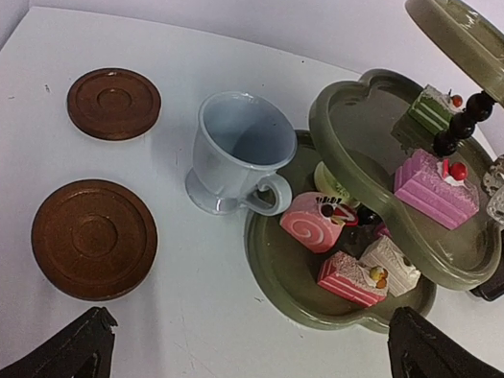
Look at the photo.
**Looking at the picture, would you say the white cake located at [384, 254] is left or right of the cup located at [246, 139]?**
right

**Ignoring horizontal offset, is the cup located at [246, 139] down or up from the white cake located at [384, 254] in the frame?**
up

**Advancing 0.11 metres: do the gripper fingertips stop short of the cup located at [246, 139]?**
yes

